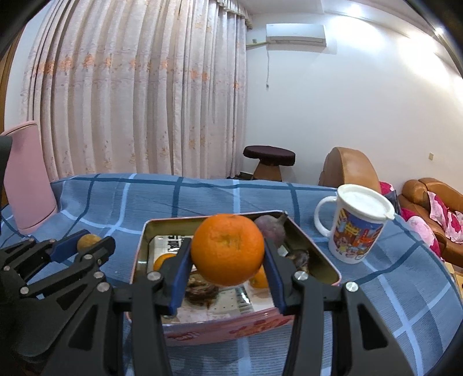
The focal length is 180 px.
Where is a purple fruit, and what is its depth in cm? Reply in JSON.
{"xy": [270, 226], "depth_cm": 22.4}
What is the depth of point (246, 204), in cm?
29.4
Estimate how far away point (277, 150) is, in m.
2.029
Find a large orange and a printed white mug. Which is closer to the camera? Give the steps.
Large orange: pixel (227, 244), depth ≈ 9.4 cm
Printed white mug: pixel (362, 213), depth ≈ 17.1 cm
Comparison: 9.4 < 17.1
Closer: large orange
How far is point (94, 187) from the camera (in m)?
0.305
